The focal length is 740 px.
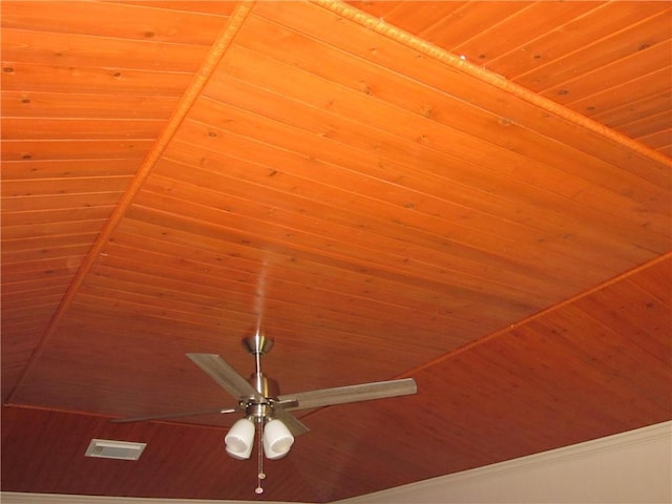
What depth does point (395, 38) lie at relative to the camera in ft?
6.69

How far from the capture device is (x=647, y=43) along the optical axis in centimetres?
209

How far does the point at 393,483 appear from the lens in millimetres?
6391

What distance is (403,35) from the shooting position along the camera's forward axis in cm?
203

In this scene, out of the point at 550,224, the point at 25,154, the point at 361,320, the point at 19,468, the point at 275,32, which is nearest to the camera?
the point at 275,32

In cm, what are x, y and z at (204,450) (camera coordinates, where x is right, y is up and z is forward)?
(-107, -162, 605)

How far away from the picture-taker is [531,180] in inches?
107

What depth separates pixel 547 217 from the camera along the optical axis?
2977 mm

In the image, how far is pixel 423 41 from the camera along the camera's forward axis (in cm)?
206

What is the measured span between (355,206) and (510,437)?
300 cm

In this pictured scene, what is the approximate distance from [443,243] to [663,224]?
0.88 m

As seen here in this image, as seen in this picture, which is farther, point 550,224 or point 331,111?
point 550,224

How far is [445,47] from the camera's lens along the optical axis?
2088 millimetres

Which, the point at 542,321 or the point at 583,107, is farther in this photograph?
the point at 542,321

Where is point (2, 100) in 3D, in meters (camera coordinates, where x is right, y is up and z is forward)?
(-0.93, 0.42, 2.08)

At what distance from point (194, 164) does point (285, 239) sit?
62cm

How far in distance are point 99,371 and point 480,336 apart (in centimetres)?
223

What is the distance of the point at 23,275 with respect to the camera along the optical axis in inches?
123

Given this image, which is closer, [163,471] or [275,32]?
[275,32]

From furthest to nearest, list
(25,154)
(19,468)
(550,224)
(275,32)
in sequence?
(19,468) > (550,224) > (25,154) > (275,32)

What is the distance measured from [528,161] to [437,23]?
798 millimetres

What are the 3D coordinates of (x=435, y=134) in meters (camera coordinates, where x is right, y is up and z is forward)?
(0.33, 0.39, 2.46)

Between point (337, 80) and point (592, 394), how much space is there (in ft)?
10.0
